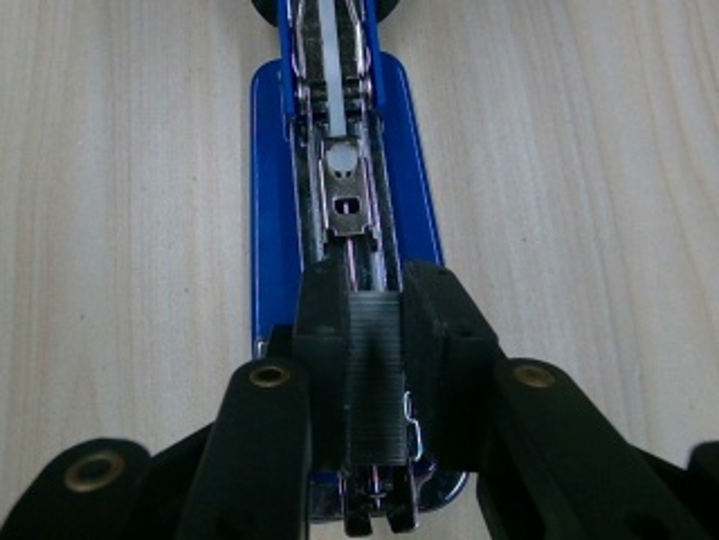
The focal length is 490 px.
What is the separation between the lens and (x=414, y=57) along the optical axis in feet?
0.525

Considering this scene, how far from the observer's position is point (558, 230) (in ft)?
0.501

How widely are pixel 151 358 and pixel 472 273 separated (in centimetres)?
9.8

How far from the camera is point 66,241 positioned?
0.468ft

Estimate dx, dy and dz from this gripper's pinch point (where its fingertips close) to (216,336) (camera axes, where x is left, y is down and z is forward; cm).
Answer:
(4.4, 1.1, 2.8)

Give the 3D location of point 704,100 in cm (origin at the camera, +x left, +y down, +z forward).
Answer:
(-11.1, -5.5, 16.3)

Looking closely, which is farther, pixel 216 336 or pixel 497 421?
pixel 216 336

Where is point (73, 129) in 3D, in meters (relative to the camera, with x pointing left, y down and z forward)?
(0.091, -0.045, 0.149)

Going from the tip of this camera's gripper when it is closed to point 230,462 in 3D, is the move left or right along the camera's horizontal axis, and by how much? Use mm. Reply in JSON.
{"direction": "left", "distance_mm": 17}

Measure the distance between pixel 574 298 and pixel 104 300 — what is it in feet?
0.460

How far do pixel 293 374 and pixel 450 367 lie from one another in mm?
24

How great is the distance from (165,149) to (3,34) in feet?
0.227

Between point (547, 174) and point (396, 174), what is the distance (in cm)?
4.9

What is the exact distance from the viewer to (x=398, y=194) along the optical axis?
142 millimetres

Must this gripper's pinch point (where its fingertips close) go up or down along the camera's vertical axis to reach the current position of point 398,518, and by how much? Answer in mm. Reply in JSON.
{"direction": "down", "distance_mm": 39}

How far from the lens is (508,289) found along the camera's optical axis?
5.85 inches

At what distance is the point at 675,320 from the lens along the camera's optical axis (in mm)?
150

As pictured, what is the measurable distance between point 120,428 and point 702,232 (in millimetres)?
184

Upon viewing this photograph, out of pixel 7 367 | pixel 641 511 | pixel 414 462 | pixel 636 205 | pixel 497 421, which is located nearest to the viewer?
pixel 641 511

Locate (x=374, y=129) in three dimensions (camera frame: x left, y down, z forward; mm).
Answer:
(-4, -38, 131)

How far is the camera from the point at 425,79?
15.9 cm

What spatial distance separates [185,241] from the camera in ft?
0.475

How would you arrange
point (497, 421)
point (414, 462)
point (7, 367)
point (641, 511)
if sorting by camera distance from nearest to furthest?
point (641, 511), point (497, 421), point (414, 462), point (7, 367)

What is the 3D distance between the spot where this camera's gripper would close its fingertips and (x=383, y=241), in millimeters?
15

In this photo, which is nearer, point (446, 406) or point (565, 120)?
point (446, 406)

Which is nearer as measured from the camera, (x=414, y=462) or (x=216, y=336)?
(x=414, y=462)

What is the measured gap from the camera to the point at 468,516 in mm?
128
